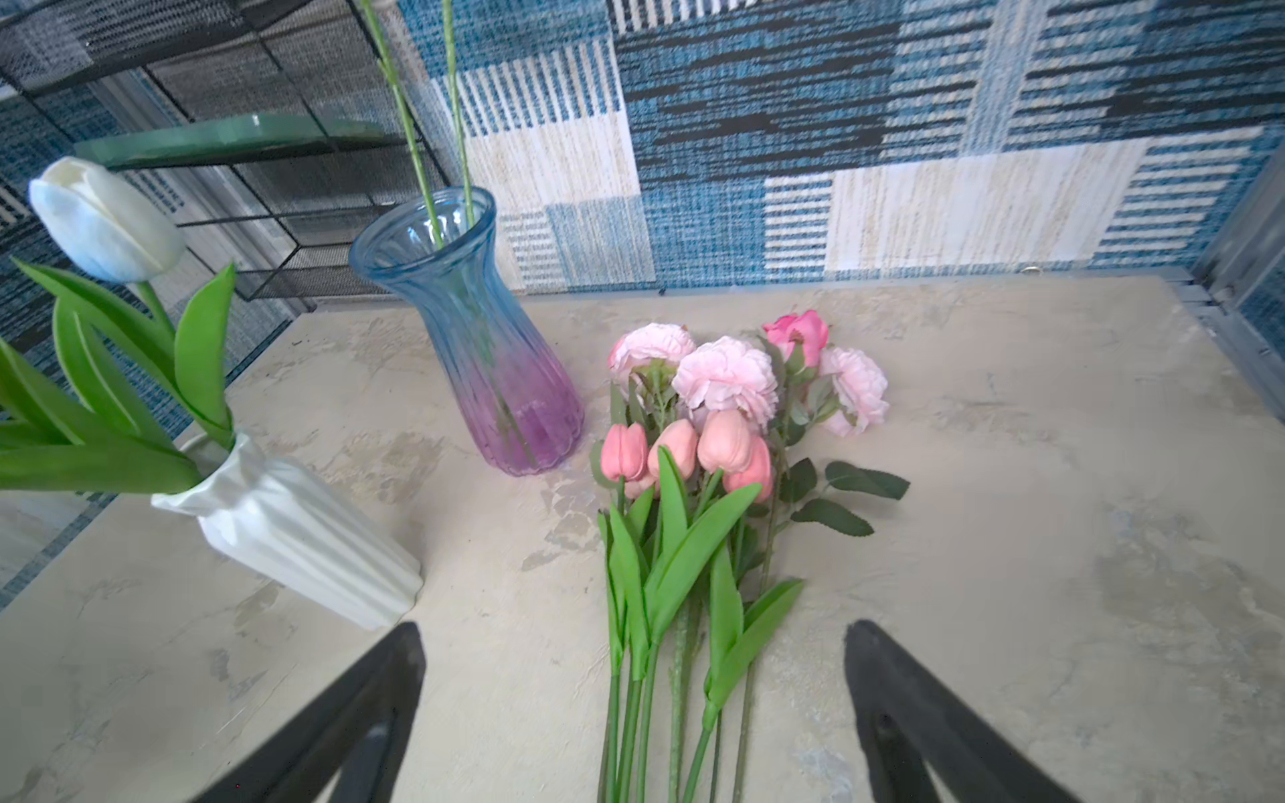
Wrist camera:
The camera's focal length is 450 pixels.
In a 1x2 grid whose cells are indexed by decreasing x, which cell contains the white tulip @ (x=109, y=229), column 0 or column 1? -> column 1
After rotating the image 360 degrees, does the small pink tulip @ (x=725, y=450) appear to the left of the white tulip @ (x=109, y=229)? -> no
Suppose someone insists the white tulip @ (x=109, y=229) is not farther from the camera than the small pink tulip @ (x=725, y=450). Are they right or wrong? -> right
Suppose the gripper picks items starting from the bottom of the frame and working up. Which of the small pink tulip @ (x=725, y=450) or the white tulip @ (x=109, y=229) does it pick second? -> the white tulip
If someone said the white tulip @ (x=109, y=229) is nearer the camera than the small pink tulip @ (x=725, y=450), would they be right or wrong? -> right
